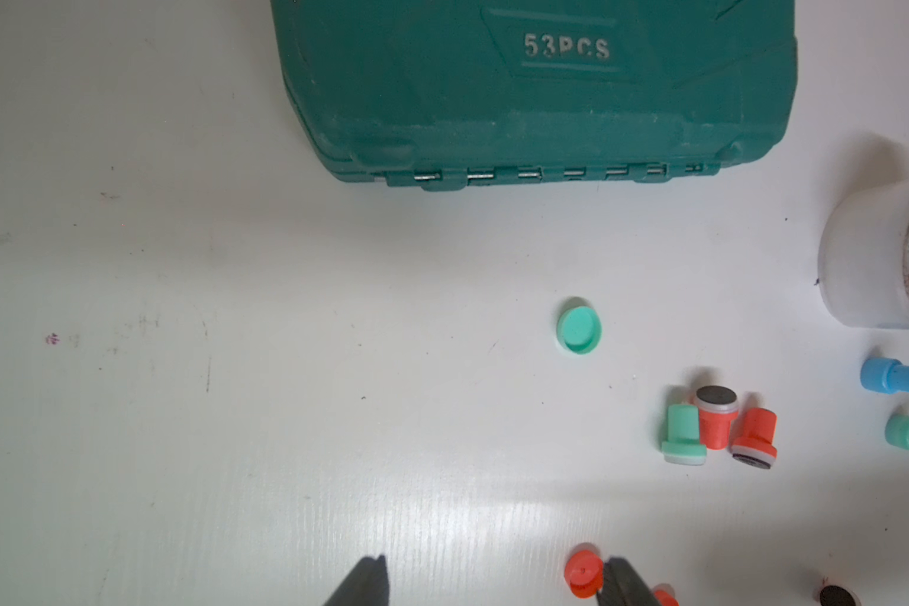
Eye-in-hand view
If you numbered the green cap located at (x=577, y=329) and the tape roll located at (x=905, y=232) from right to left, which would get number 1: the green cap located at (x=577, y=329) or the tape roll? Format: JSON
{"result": "the tape roll"}
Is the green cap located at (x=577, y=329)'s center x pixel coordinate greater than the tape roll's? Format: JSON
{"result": "no"}
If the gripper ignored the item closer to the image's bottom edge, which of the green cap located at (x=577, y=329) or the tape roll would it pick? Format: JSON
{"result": "the tape roll"}
